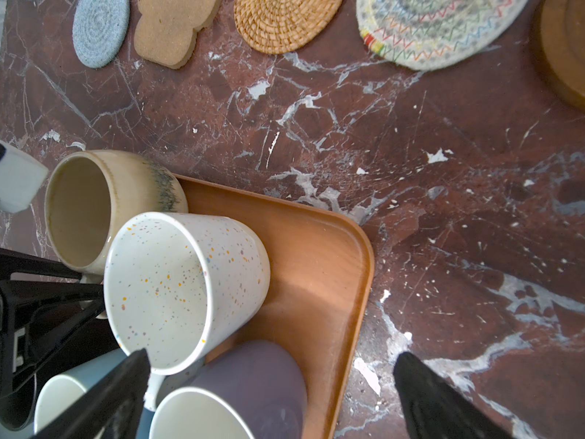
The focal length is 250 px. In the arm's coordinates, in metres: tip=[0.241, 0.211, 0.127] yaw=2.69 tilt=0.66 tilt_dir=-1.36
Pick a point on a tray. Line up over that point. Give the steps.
Tray: pixel (307, 317)
Where the gripper would land: (327, 293)
Error right in the image ≈ -0.016 m
Error up in the image ≈ -0.020 m
Image right, in the arm's axes = (cos(yaw), sin(yaw)) = (cos(2.69), sin(2.69)) = (-0.900, 0.436)
Image up, in the arm's axes = (-sin(yaw), cos(yaw)) = (-0.436, -0.900)
Move = error right * image right + error up * image up = -0.016 * (-0.900, 0.436) + (-0.020) * (-0.436, -0.900) = (0.023, 0.011) m
Goal = tip + move = (0.241, 0.211) + (0.023, 0.011) = (0.264, 0.222) m
Length of the move = sqrt(0.023^2 + 0.011^2) = 0.025 m
Lined up to begin with (within 0.02 m)? 0.025 >= 0.02, so no
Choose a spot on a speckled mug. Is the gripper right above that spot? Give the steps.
Speckled mug: pixel (188, 266)
Where the gripper would land: (327, 293)
Error right in the image ≈ -0.116 m
Error up in the image ≈ 0.017 m
Image right, in the arm's axes = (cos(yaw), sin(yaw)) = (cos(2.69), sin(2.69)) = (-0.900, 0.436)
Image up, in the arm's axes = (-sin(yaw), cos(yaw)) = (-0.436, -0.900)
Move = error right * image right + error up * image up = -0.116 * (-0.900, 0.436) + 0.017 * (-0.436, -0.900) = (0.097, -0.066) m
Goal = tip + move = (0.241, 0.211) + (0.097, -0.066) = (0.338, 0.145) m
Length of the move = sqrt(0.097^2 + (-0.066)^2) = 0.117 m
Lined up (within 0.02 m)? 0.117 >= 0.02, so no
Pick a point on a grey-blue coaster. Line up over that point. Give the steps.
Grey-blue coaster: pixel (100, 23)
Where the gripper would land: (327, 293)
Error right in the image ≈ -0.281 m
Error up in the image ≈ 0.295 m
Image right, in the arm's axes = (cos(yaw), sin(yaw)) = (cos(2.69), sin(2.69)) = (-0.900, 0.436)
Image up, in the arm's axes = (-sin(yaw), cos(yaw)) = (-0.436, -0.900)
Move = error right * image right + error up * image up = -0.281 * (-0.900, 0.436) + 0.295 * (-0.436, -0.900) = (0.124, -0.388) m
Goal = tip + move = (0.241, 0.211) + (0.124, -0.388) = (0.365, -0.177) m
Length of the move = sqrt(0.124^2 + (-0.388)^2) = 0.407 m
Lined up to begin with (within 0.02 m)? 0.407 >= 0.02, so no
